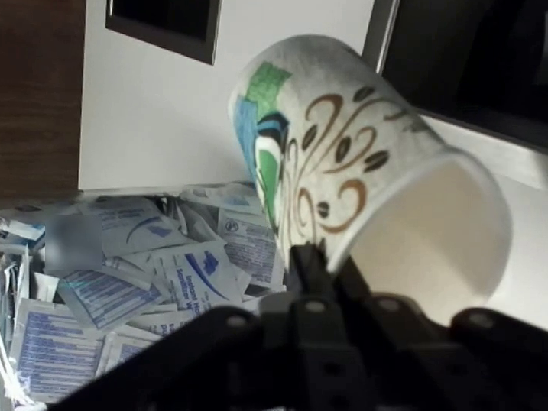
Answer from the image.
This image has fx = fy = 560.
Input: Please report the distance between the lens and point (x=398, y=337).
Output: Approximately 11.7 centimeters.
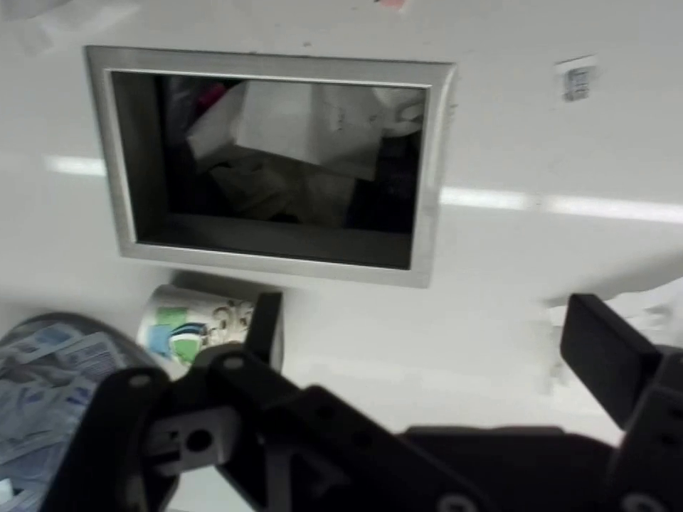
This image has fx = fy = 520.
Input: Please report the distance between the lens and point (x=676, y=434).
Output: Approximately 8.8 centimeters.
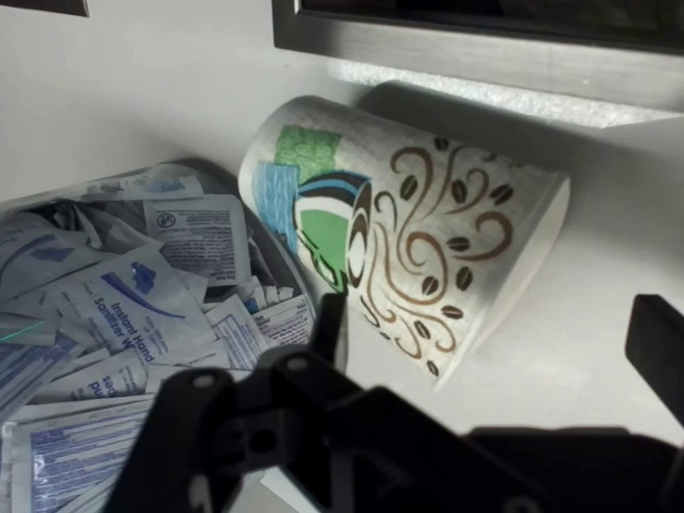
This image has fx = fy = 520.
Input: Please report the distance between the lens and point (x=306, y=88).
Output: Approximately 26.3 centimeters.
